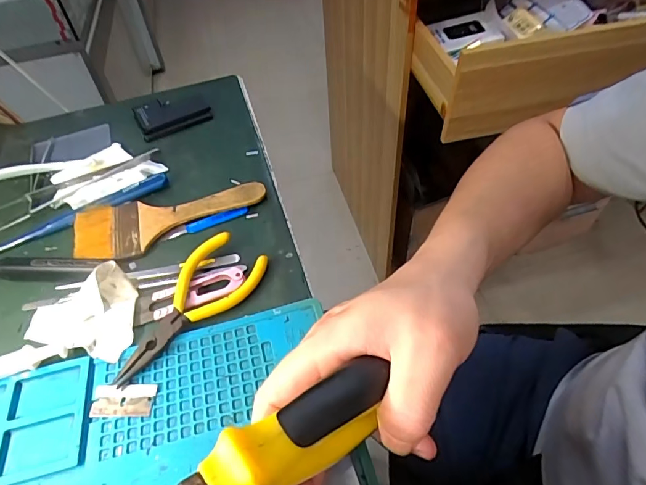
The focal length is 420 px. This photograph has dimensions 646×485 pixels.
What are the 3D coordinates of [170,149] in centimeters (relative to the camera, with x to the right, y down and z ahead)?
(-15.5, -9.4, 41.8)

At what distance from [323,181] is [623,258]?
89.6 cm

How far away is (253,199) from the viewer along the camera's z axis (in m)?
0.36

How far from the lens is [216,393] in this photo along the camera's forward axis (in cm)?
25.8

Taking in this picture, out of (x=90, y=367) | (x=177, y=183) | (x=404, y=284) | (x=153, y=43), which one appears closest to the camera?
(x=404, y=284)

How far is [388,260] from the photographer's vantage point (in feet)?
3.69

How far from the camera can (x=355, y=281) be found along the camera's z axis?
1.23 m

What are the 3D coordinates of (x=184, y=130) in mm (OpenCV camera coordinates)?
(-149, -120, 443)

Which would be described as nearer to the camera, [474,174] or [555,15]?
[474,174]

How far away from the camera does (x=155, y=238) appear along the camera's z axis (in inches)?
13.47

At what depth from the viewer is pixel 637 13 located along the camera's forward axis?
0.70 metres

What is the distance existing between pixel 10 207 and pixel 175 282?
0.19 metres

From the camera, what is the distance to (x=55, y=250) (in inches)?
13.72

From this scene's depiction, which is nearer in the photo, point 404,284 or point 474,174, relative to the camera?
point 404,284

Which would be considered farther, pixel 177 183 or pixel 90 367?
pixel 177 183

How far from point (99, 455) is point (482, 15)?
2.512ft

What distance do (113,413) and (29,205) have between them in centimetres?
23.6

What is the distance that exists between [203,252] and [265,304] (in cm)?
6.5

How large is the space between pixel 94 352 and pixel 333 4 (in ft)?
2.41

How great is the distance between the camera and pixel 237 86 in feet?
1.61

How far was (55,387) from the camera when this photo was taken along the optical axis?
26.3 centimetres

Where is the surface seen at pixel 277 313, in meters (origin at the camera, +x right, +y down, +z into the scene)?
(-0.032, 0.049, 0.289)

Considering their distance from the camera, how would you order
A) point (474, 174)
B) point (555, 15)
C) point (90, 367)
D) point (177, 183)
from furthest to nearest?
point (555, 15)
point (177, 183)
point (474, 174)
point (90, 367)
